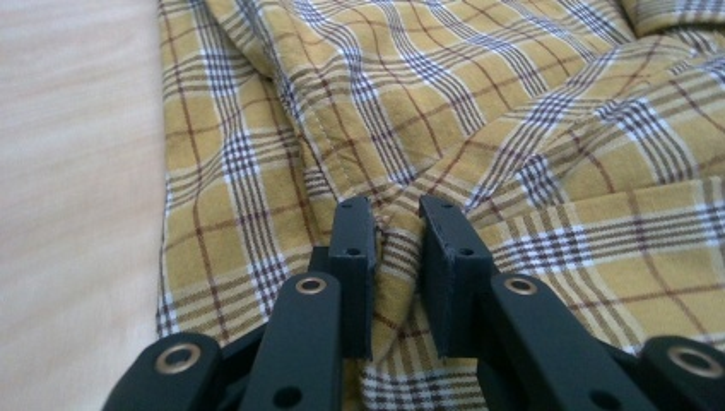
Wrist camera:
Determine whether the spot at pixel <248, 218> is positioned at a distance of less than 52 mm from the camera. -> nope
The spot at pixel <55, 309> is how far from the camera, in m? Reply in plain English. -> The camera sees the spot at pixel <55, 309> at a depth of 0.106 m.
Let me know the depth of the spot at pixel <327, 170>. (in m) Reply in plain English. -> In this image, the depth of the spot at pixel <327, 170> is roughly 0.108 m.
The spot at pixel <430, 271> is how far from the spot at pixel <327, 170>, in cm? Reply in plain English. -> From the spot at pixel <327, 170> to the spot at pixel <430, 271> it is 4.2 cm.
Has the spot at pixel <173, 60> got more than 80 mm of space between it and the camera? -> yep
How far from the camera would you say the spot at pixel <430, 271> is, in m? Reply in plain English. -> The spot at pixel <430, 271> sits 0.087 m from the camera.
